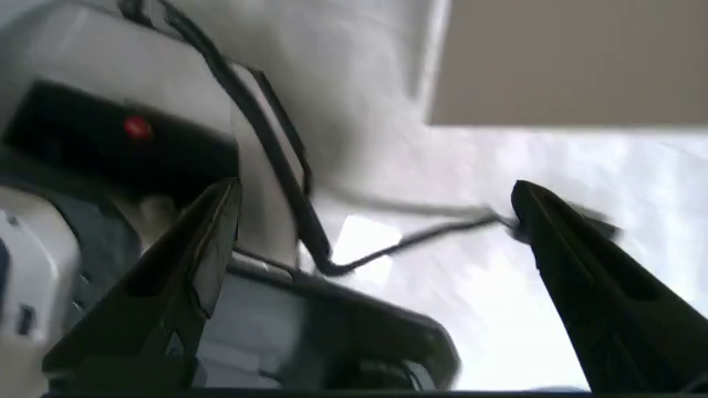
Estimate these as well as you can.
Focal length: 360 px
Prompt: Measure the surface at column 524, row 152 to the surface at column 196, row 32, straight line.
(A) 25 in
(B) 13 in
Response: (A) 25 in

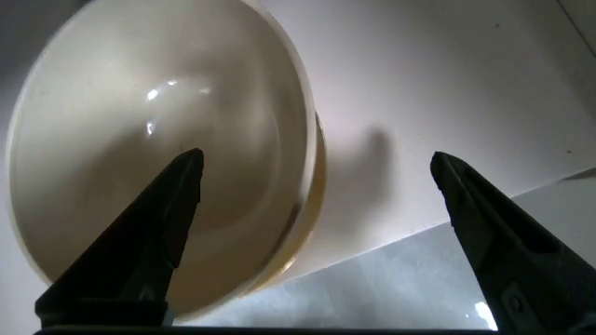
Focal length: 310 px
Prompt: Measure the surface at column 58, row 167 to the surface at column 125, row 99, straight line.
(A) 4 in
(B) 3 in
(C) 2 in
Response: (C) 2 in

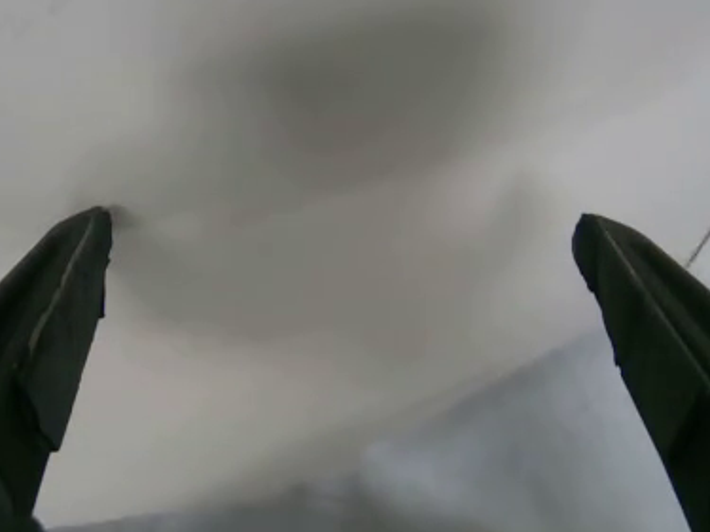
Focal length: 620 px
Prompt: Measure the surface at column 449, row 495 to the surface at column 495, row 506, straight line.
(A) 2 in
(B) 3 in
Response: (A) 2 in

